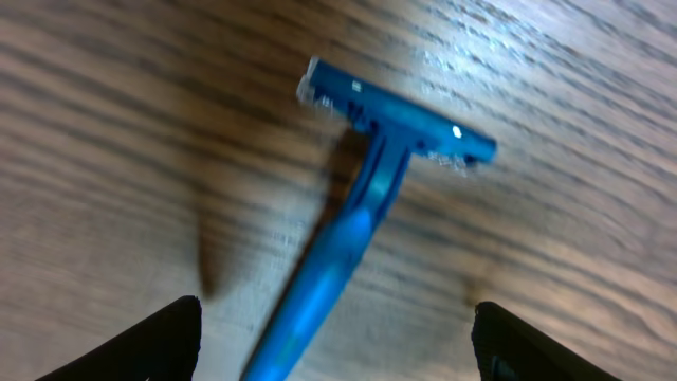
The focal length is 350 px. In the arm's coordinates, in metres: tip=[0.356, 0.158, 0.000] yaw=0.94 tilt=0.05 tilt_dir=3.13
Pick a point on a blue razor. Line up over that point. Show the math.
Blue razor: at (407, 130)
Where the gripper would land: (336, 298)
Gap right in the picture ≈ 0.014 m
Gap up in the picture ≈ 0.052 m
Picture right, in the arm's axes = (cos(yaw), sin(yaw)) = (cos(0.94), sin(0.94)) = (0.590, 0.808)
Picture up, in the arm's axes = (-sin(yaw), cos(yaw)) = (-0.808, 0.590)
Move = gap right × picture right + gap up × picture up = 0.014 × (0.590, 0.808) + 0.052 × (-0.808, 0.590) = (-0.034, 0.042) m
New position = tip + move = (0.356, 0.158) + (-0.034, 0.042) = (0.322, 0.200) m
Length of the move = √((-0.034)² + 0.042²) = 0.054 m
Lined up to begin with (within 0.02 m)? 0.054 ≥ 0.02, so no
